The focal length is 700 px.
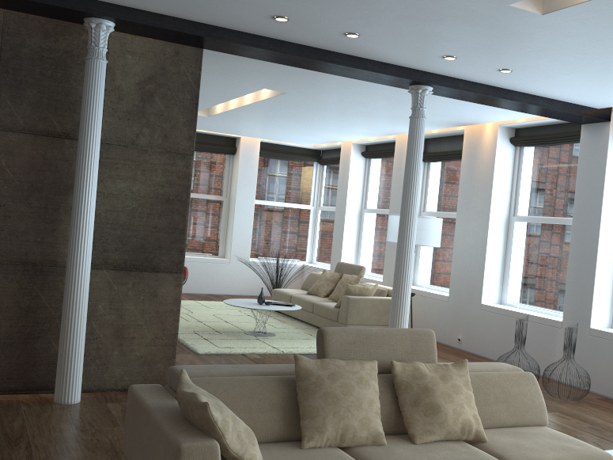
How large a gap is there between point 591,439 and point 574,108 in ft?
11.1

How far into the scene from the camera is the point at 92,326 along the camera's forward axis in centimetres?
566

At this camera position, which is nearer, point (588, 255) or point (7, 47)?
point (7, 47)

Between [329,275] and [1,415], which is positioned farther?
[329,275]

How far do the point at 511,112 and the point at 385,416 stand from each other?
16.8 ft

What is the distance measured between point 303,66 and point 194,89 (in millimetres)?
1002

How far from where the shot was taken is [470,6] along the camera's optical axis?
448 centimetres

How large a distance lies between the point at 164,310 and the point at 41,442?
1681mm

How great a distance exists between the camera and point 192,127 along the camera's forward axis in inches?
234

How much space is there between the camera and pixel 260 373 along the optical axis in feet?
12.5

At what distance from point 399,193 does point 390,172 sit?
1.06m

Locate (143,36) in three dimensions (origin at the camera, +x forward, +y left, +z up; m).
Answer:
(5.66, 1.31, 1.55)

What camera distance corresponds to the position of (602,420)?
6254 mm

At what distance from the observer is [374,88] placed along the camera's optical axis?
740cm

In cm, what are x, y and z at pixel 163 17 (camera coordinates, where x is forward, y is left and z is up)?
(535, 109, 161)

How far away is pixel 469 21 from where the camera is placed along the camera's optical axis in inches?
189

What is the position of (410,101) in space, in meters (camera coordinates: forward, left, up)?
(7.98, -1.18, 1.46)

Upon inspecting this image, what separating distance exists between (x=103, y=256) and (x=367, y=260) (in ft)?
23.9

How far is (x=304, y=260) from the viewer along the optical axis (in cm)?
1435

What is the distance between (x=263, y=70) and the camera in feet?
23.1

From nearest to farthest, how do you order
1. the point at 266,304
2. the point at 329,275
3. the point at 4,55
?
the point at 4,55, the point at 266,304, the point at 329,275

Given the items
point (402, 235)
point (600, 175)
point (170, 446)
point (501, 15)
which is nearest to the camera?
point (170, 446)
